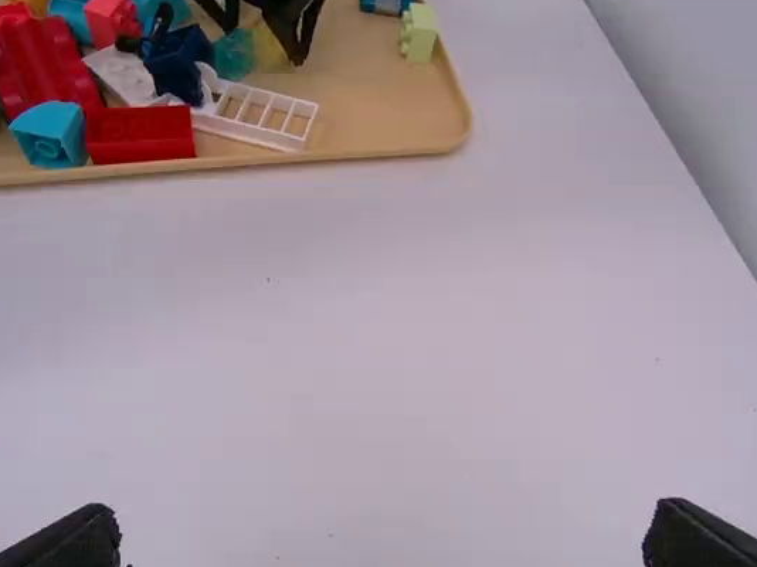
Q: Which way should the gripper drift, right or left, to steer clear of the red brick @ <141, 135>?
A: right
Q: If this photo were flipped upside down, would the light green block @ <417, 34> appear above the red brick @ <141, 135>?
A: no
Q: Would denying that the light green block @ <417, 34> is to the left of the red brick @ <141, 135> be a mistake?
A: no
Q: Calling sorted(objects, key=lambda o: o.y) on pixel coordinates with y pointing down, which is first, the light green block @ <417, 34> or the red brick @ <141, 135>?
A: the light green block
